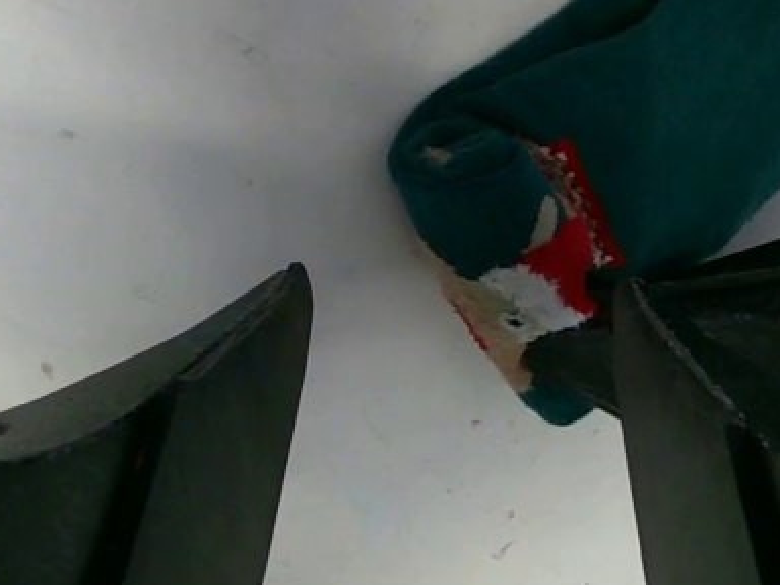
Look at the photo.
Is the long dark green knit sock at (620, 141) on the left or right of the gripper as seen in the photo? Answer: Right
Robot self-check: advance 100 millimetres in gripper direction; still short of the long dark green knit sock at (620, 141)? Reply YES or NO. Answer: NO
